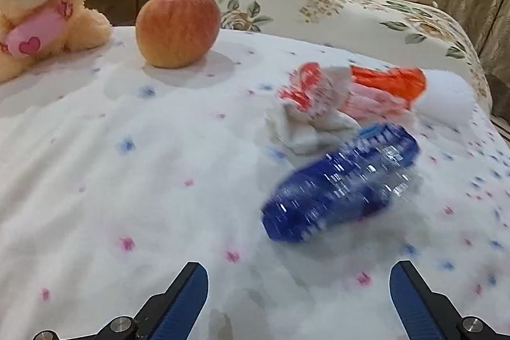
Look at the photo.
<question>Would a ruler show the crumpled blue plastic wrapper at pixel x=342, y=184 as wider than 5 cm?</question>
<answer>Nope.</answer>
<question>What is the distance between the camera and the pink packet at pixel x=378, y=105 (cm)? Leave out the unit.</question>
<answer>25.3</answer>
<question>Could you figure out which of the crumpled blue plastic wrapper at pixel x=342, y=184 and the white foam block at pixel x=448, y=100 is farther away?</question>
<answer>white foam block</answer>
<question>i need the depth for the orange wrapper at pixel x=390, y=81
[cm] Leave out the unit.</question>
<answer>24.6</answer>
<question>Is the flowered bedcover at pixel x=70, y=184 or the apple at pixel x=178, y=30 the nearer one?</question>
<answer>flowered bedcover</answer>
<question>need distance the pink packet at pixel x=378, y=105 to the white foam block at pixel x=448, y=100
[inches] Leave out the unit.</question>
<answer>3.4</answer>
